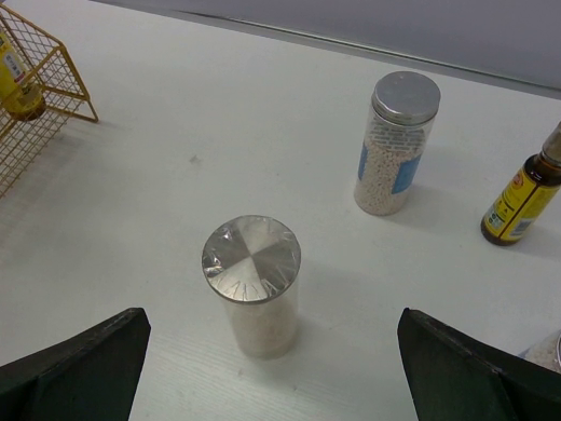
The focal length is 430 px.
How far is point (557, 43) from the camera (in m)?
0.533
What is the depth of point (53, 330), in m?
0.433
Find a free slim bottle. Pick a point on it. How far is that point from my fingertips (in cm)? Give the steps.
Where the fingertips would meet: pixel (270, 317), depth: about 14.9 cm
Free slim bottle: pixel (524, 193), depth: about 38.3 cm
Forward = object depth - fingertip depth = 38.3 - 14.9 = 23.4 cm
Right of the fingertips: about 23.2 cm
Down from the fingertips: about -7.9 cm
Distance = sqrt(forward^2 + right^2 + down^2) = sqrt(23.4^2 + 23.2^2 + (-7.9)^2) = 33.9 cm
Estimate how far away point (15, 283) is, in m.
0.462
